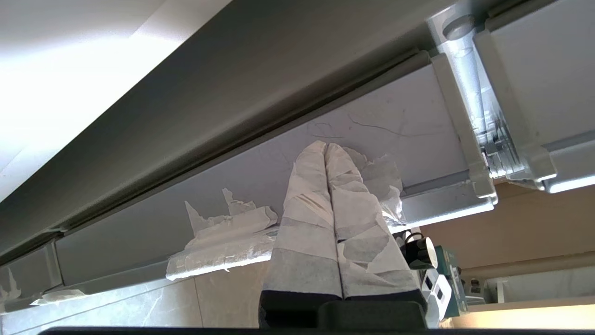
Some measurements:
Q1. need distance point (83,310) to point (149,314)
Use centimeters. Number only.
A1. 22.0

Q2. Quick one: depth of point (100,312)? Use centimeters. Number only.
A2. 100.5

Q3. Estimate how far from the lens point (166,309) is. Use centimeters. Number only.
A3. 116.5

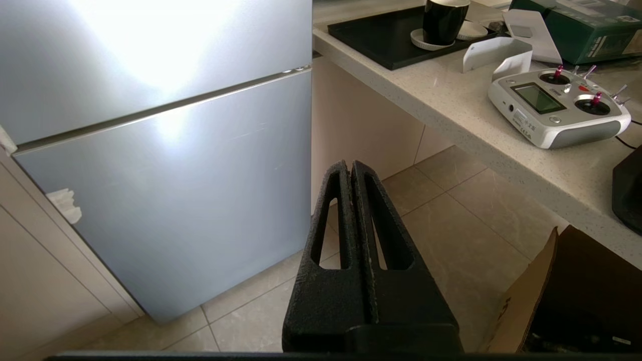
Q4. need distance point (394,153) to point (74,132)
Use centimeters. Number only.
A4. 114.6

Q5. Quick one: depth of point (116,30)? Use centimeters. Number only.
A5. 53.4

Q6. Estimate how far from the lens point (394,153) is. Use centimeters. Number only.
A6. 143.9

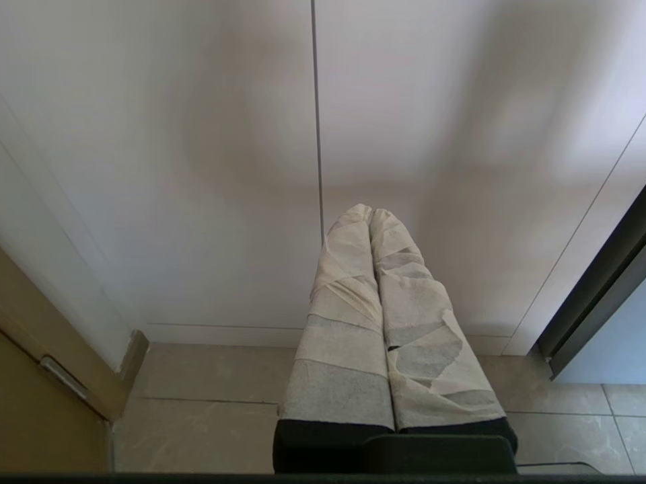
Q7. need distance point (290,193) to point (632,362)
Use centimeters. Number only.
A7. 88.6

Q8. Quick one: depth of point (142,431)? Use centimeters. Number only.
A8. 105.4

Q9. Estimate how far from the lens point (290,193) is. Use centimeters. Number only.
A9. 75.3

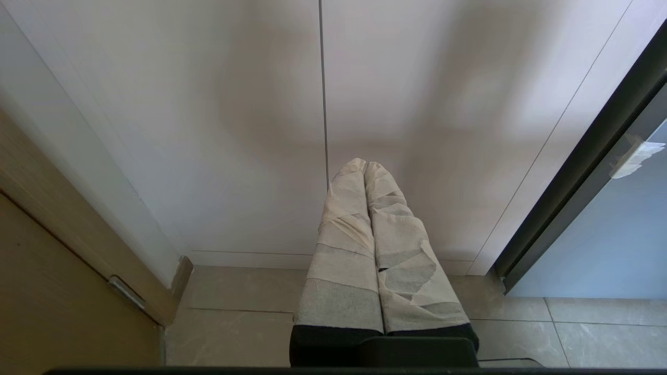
Q10. need distance point (530,101) to point (482,207)
Use centimeters. Number only.
A10. 32.4

Q11. Quick one: depth of point (50,97)? Use centimeters. Number only.
A11. 59.6

Q12. Estimate how far from the lens point (530,101) is. Use centimeters. Number only.
A12. 64.1

